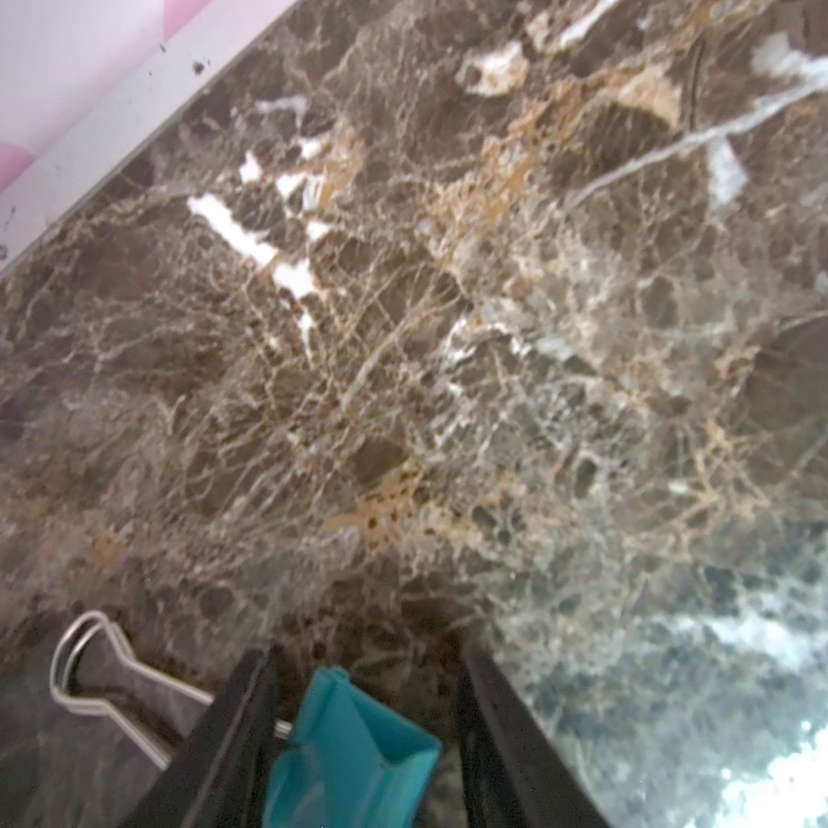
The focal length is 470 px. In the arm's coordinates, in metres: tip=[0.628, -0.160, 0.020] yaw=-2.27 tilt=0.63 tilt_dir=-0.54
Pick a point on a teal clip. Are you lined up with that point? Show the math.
Teal clip: pixel (350, 744)
Spot straight below the gripper: (365, 675)
Error right in the picture ≈ -0.001 m
Error up in the picture ≈ -0.008 m
Picture right, in the arm's axes = (cos(yaw), sin(yaw)) = (cos(-2.27), sin(-2.27)) = (-0.644, -0.765)
Picture up, in the arm's axes = (-sin(yaw), cos(yaw)) = (0.765, -0.644)
Move = error right × picture right + error up × picture up = -0.001 × (-0.644, -0.765) + (-0.008) × (0.765, -0.644) = (-0.005, 0.006) m
Goal = tip + move = (0.628, -0.160) + (-0.005, 0.006) = (0.623, -0.154) m
Length of the move = √((-0.005)² + 0.006²) = 0.008 m
Lined up (within 0.02 m)? 0.008 < 0.02, so yes
